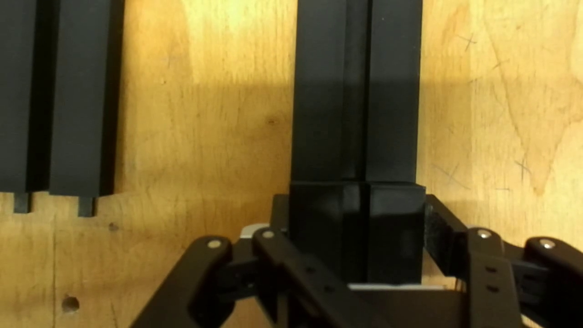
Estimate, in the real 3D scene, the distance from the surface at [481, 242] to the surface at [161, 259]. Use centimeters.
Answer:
About 15.6 cm apart.
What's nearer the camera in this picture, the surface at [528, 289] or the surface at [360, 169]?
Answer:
The surface at [528, 289] is nearer.
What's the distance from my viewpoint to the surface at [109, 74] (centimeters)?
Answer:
Roughly 17.3 cm from the viewpoint.
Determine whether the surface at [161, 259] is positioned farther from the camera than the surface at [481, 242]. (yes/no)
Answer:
Yes
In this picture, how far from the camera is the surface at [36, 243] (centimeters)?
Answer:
The camera is 18.5 cm from the surface at [36, 243].
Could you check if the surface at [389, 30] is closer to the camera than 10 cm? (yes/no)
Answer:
No
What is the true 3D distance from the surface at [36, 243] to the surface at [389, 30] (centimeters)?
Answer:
22.0 cm
